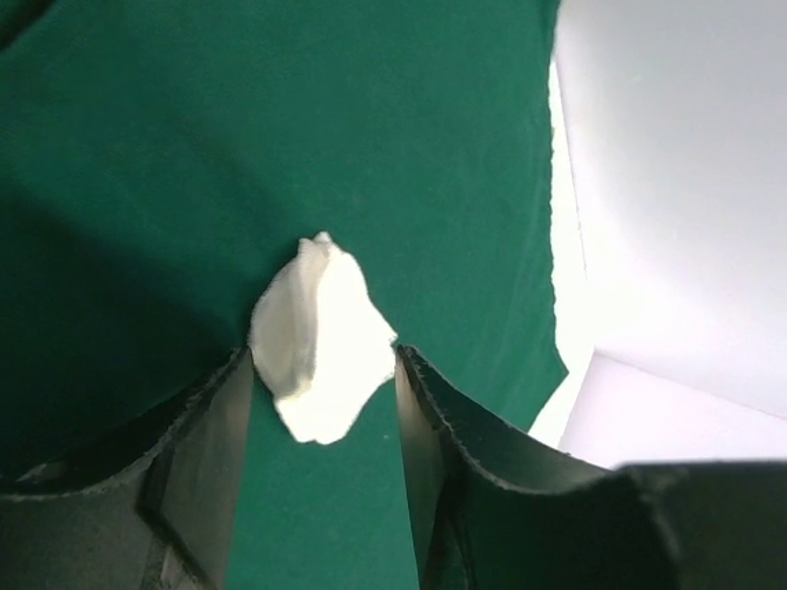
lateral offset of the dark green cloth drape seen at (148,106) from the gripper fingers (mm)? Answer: 35mm to the left
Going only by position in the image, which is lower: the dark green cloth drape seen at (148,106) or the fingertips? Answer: The fingertips
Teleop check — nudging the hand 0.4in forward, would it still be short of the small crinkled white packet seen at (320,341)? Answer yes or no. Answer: Yes
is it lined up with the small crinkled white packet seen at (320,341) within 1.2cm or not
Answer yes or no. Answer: No
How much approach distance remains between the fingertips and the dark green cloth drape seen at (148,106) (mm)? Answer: About 19mm
